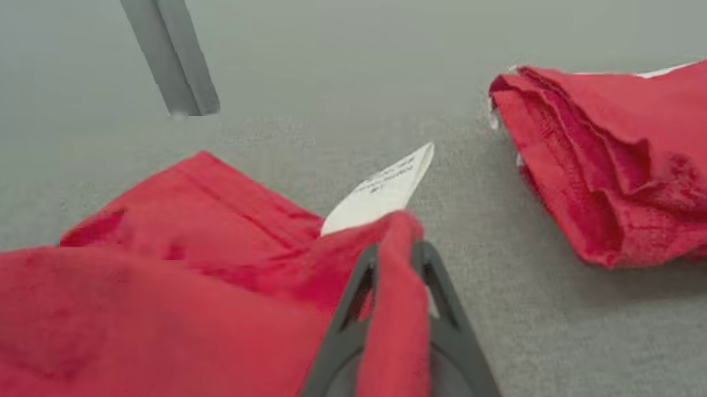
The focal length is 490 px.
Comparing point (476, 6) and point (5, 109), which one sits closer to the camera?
point (476, 6)

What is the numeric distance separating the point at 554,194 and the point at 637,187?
1.18 inches

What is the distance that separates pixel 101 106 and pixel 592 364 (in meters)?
0.71

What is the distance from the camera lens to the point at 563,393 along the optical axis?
0.16 meters

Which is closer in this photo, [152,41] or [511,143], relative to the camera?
[511,143]

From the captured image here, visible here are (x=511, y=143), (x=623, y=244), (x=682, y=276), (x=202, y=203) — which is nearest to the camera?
(x=623, y=244)

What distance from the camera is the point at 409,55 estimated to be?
0.66m

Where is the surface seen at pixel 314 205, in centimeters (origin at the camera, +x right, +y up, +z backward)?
(-2.0, -0.4, -25.8)

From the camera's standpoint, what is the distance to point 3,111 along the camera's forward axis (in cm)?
70.4

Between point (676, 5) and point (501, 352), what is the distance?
2.135ft

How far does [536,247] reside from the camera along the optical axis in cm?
21.3

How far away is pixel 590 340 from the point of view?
0.17 meters

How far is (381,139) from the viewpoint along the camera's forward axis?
0.31m

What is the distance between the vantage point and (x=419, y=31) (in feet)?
2.09

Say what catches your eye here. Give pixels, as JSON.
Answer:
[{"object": "white label", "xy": [381, 184]}]

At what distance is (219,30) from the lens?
0.64 m

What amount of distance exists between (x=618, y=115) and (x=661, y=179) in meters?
0.04

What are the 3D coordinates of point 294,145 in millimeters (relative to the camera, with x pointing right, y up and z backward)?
(-37, 33, -320)
